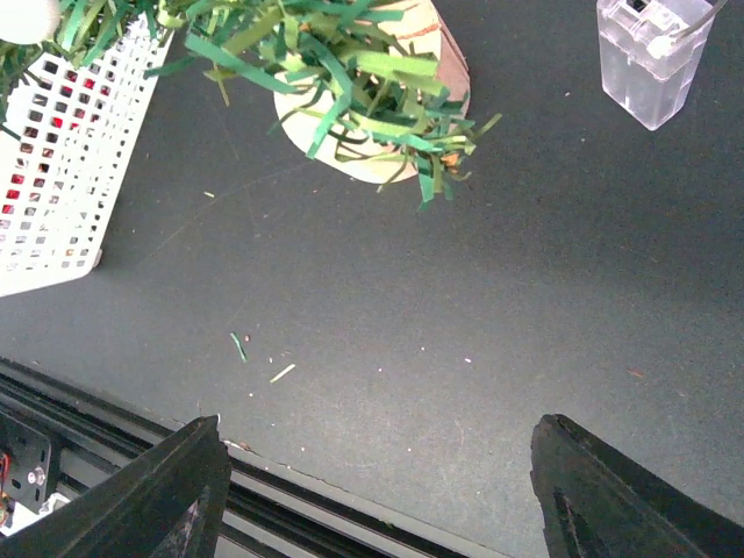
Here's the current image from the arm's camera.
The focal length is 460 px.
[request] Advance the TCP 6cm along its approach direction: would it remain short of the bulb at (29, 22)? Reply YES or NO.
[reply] NO
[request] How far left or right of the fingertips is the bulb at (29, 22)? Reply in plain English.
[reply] In the left-right direction, the bulb at (29, 22) is displaced from the claw by 6.9cm left.
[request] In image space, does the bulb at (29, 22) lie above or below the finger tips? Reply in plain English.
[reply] The bulb at (29, 22) appears above the finger tips in the picture.
